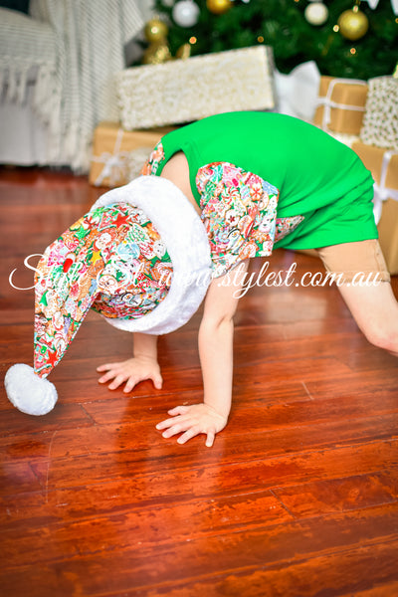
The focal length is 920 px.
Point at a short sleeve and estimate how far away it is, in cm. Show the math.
Location: (236, 214)
Edges: (228, 163), (244, 259)
Size in the image = sqrt((244 - 228)**2 + (259 - 163)**2) = 97 px
Physical size ~ 13.2 cm
Distance = focal length * physical size / size in the image = 920 * 13.2 / 97 = 125.2 cm
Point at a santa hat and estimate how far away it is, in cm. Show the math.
Location: (114, 278)
Edges: (7, 393), (188, 202)
Size in the image = sqrt((188 - 7)**2 + (393 - 202)**2) = 263 px
Physical size ~ 35.6 cm
Distance = focal length * physical size / size in the image = 920 * 35.6 / 263 = 124.5 cm
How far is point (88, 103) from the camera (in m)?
2.401
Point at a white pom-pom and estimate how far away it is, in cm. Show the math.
Location: (30, 390)
Edges: (7, 371), (52, 409)
Size in the image = sqrt((52 - 7)**2 + (409 - 371)**2) = 59 px
Physical size ~ 7.8 cm
Distance = focal length * physical size / size in the image = 920 * 7.8 / 59 = 121.6 cm
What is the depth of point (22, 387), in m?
1.215
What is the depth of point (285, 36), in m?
2.134
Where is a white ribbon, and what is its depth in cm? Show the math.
Location: (298, 91)
Edges: (293, 115), (303, 63)
Size in the image = sqrt((303 - 293)**2 + (115 - 63)**2) = 53 px
Physical size ~ 12.1 cm
Distance = focal length * physical size / size in the image = 920 * 12.1 / 53 = 210.0 cm
